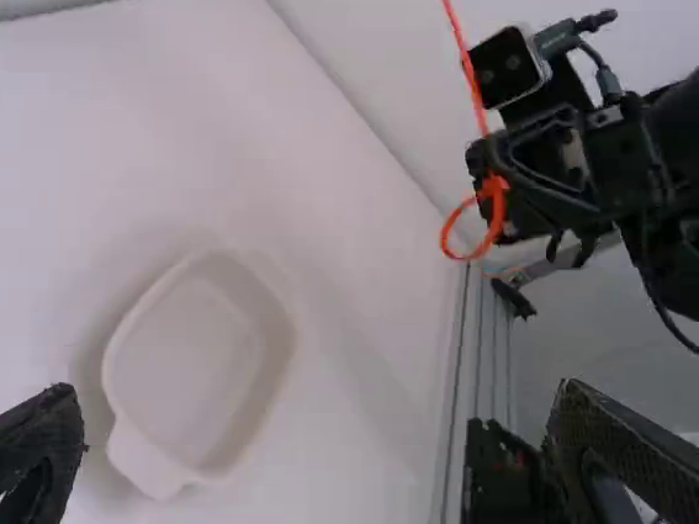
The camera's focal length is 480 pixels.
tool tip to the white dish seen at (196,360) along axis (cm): 25.7
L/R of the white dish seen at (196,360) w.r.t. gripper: left
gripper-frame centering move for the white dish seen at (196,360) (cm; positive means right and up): (-10.4, -21.1)
